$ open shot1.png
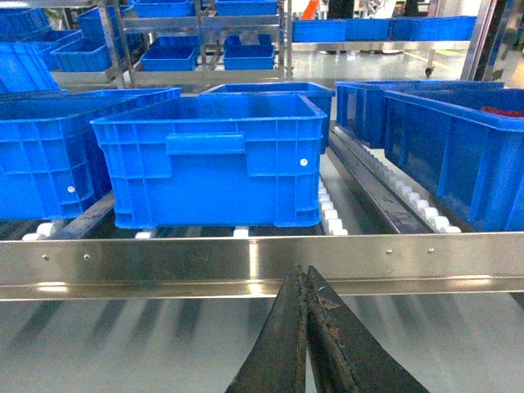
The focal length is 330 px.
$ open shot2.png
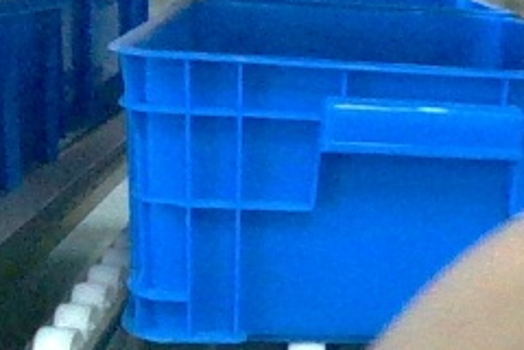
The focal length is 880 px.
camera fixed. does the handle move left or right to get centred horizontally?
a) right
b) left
b) left
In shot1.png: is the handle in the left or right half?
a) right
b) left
b) left
